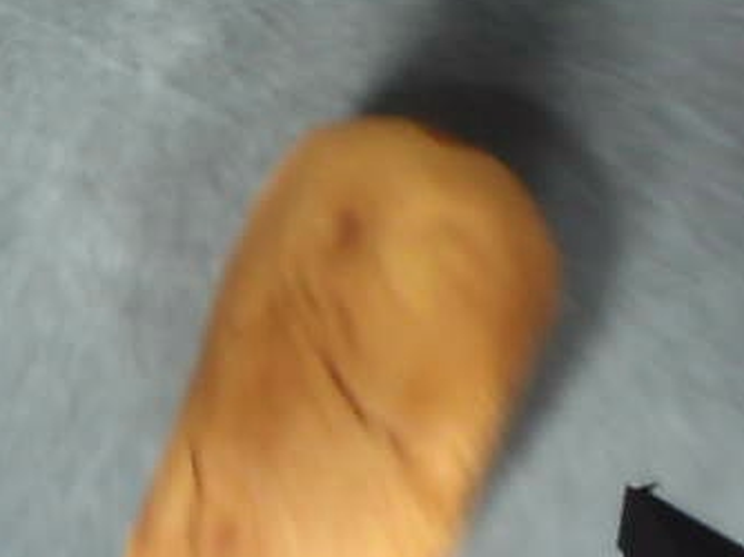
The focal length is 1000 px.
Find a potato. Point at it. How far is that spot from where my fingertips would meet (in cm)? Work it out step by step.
Where the fingertips would meet: pixel (286, 528), depth ≈ 12.3 cm
Potato: pixel (386, 306), depth ≈ 13.3 cm
Ahead = object depth - fingertip depth = 13.3 - 12.3 = 1.0 cm
Right of the fingertips ≈ 1.3 cm
Down from the fingertips ≈ -2.7 cm
Distance = √(ahead² + right² + down²) = √(1.0² + 1.3² + (-2.7)²) = 3.2 cm
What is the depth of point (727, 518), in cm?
17.1
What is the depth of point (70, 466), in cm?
20.2
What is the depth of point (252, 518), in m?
0.141
